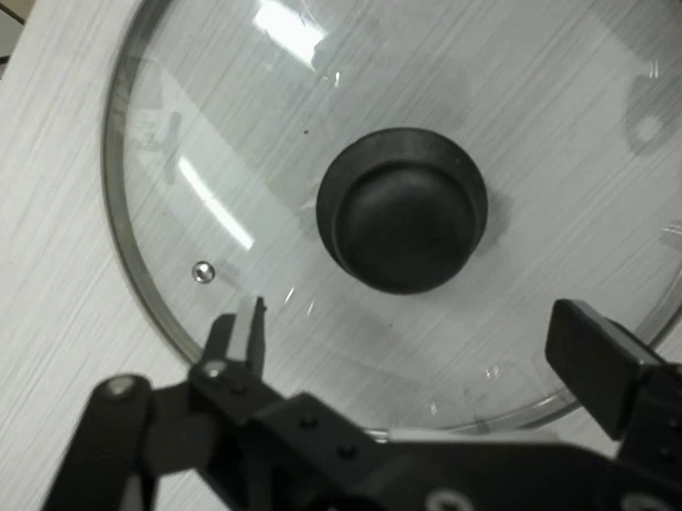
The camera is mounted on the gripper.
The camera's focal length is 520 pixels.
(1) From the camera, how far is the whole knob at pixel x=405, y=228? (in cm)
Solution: about 18.3 centimeters
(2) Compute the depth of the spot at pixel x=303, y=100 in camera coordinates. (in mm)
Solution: about 232 millimeters
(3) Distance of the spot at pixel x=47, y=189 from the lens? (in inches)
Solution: about 9.8 inches
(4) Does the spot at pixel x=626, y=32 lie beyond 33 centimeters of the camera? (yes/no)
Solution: no
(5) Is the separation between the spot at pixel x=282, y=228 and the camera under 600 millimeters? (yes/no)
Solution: yes
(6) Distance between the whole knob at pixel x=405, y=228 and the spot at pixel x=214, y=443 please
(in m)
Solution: about 0.099 meters
